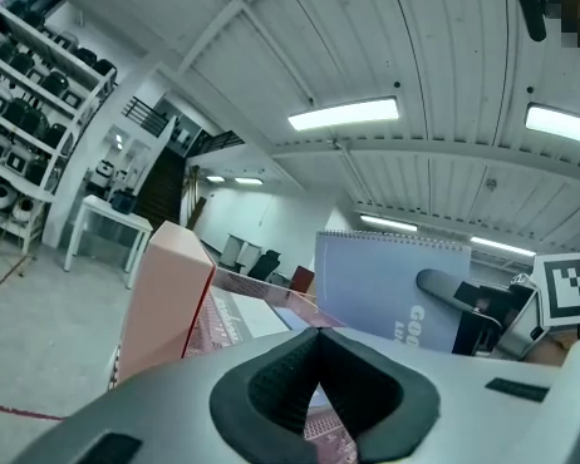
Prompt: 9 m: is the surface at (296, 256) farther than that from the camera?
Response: No

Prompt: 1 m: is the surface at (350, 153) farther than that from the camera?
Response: Yes

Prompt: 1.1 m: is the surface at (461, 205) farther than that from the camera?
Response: Yes

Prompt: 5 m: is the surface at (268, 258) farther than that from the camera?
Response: No

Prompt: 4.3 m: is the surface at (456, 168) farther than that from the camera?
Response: No

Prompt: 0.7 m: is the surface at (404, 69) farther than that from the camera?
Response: Yes

